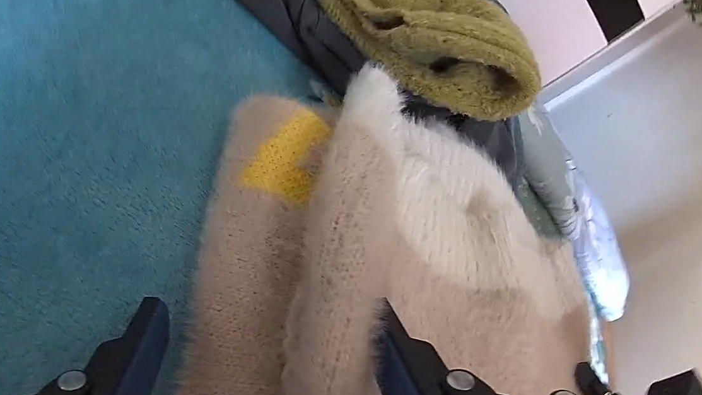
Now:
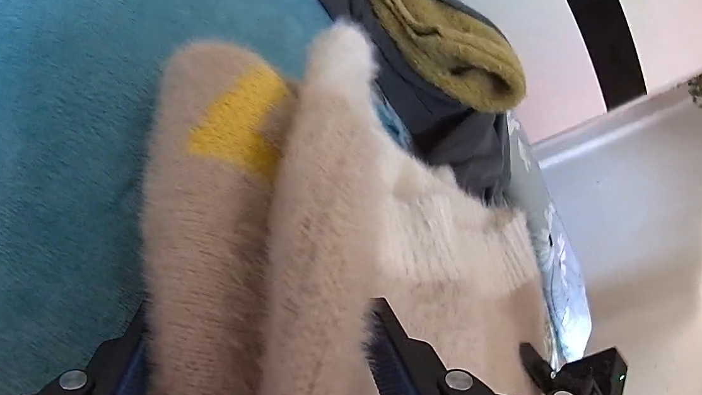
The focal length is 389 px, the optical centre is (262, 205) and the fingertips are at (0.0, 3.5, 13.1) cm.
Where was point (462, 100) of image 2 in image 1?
[451, 107]
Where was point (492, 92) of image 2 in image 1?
[493, 91]
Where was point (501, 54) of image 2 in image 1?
[499, 37]
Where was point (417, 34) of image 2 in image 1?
[377, 26]
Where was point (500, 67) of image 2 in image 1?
[501, 57]
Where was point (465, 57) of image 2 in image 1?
[448, 50]
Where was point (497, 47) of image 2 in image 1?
[491, 25]
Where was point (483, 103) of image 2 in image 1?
[482, 109]
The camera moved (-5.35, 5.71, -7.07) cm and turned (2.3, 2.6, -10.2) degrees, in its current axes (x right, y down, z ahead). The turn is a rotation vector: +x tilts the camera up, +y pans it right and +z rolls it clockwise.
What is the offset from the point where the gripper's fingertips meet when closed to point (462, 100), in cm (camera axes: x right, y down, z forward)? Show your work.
In image 1: (451, 107)
Lens distortion: too large to triangulate
Depth ≈ 27.3 cm
Right of the camera ≈ 16.0 cm
Down from the camera ≈ -8.4 cm
Offset = (right, down, depth) - fingertips = (16.0, -8.4, 27.3) - (0.0, 3.5, 13.1) = (16.0, -11.9, 14.2) cm
Between the fingers? no
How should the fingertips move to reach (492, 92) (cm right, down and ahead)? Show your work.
In image 1: (493, 91)
Lens distortion: too large to triangulate
Depth ≈ 25.9 cm
Right of the camera ≈ 18.2 cm
Down from the camera ≈ -8.9 cm
Offset = (right, down, depth) - fingertips = (18.2, -8.9, 25.9) - (0.0, 3.5, 13.1) = (18.2, -12.4, 12.8) cm
Between the fingers? no
